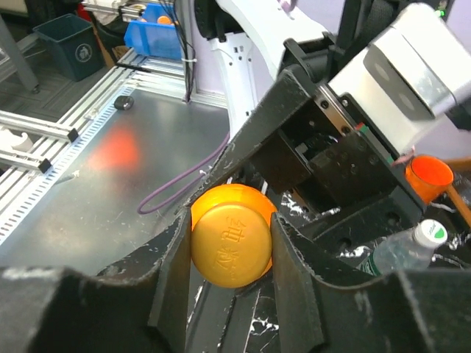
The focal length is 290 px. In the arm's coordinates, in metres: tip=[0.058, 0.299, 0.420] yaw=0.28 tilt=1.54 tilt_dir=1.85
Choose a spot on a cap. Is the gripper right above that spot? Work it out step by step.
Cap: at (430, 234)
Where the gripper would land: (234, 217)
Offset right in the image ≈ 0.249 m
Offset up in the image ≈ 0.088 m, ignoring height (the point only appears below the landing spot because of the viewpoint)
Image right, in the arm's axes = (cos(yaw), sin(yaw)) = (cos(0.28), sin(0.28)) = (0.961, 0.276)
Image up, in the arm's axes = (-sin(yaw), cos(yaw)) = (-0.276, 0.961)
Move = offset right * image right + offset up * image up = 0.249 * (0.961, 0.276) + 0.088 * (-0.276, 0.961) = (0.215, 0.153) m
Target = tip + move = (0.058, 0.299) + (0.215, 0.153) = (0.273, 0.452) m
Distance to move = sqrt(0.215^2 + 0.153^2) = 0.264 m
Lined up (within 0.02 m)? 0.264 >= 0.02, so no
